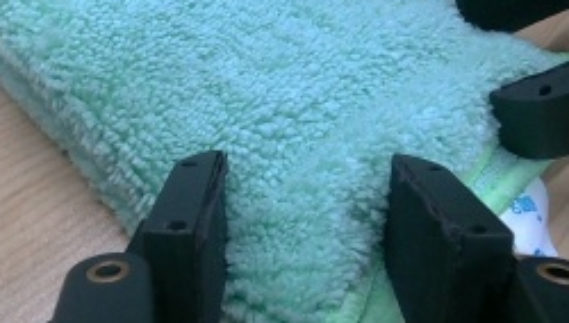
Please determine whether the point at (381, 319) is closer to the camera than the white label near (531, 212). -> Yes.
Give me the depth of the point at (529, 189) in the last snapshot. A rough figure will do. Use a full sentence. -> The point at (529, 189) in the last snapshot lies at roughly 13 cm from the camera.
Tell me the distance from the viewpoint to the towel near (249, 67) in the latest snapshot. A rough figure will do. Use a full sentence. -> The depth of the towel near (249, 67) in the latest snapshot is 11 cm.
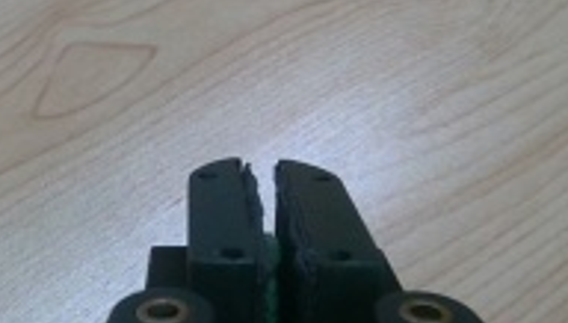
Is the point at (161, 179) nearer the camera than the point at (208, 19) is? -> Yes.
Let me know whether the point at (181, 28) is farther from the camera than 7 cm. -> Yes.
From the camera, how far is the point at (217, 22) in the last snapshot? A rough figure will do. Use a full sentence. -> Measured from the camera, the point at (217, 22) in the last snapshot is 15 cm away.
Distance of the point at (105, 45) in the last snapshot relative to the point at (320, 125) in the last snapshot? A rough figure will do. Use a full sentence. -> The actual distance between the point at (320, 125) in the last snapshot and the point at (105, 45) in the last snapshot is close to 5 cm.
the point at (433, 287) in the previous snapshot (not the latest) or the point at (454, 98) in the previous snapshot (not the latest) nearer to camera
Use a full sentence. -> Out of the point at (433, 287) in the previous snapshot (not the latest) and the point at (454, 98) in the previous snapshot (not the latest), closest to the camera is the point at (433, 287) in the previous snapshot (not the latest).
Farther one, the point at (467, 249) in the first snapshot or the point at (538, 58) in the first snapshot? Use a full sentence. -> Of the two, the point at (467, 249) in the first snapshot and the point at (538, 58) in the first snapshot, the farther is the point at (538, 58) in the first snapshot.
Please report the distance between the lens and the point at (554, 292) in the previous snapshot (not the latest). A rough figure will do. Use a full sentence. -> In camera coordinates, the point at (554, 292) in the previous snapshot (not the latest) has a depth of 6 cm.
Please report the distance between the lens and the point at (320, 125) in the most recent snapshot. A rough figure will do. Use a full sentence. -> The point at (320, 125) in the most recent snapshot is at a depth of 15 cm.
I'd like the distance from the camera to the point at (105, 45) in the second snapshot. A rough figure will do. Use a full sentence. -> The point at (105, 45) in the second snapshot sits 14 cm from the camera.
